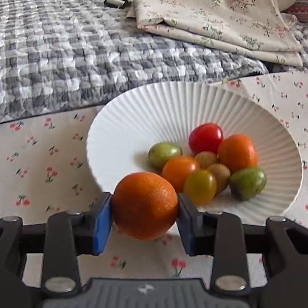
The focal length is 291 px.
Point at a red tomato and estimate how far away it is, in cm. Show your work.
Position in the image: (206, 138)
Edge pixels: (206, 122), (206, 151)
Size in the image = 151 - 122 = 29 px
Actual size: about 2.9 cm
Depth = focal length * actual size / size in the image = 291 * 2.9 / 29 = 29.1 cm
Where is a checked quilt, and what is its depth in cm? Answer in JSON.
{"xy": [12, 57], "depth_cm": 35.4}
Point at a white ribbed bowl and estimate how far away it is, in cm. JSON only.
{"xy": [132, 110], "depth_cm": 31.9}
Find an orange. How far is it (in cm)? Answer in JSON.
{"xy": [145, 206], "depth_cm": 13.0}
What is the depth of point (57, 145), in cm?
31.4
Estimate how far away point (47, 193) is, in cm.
26.4
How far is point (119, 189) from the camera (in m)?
0.137
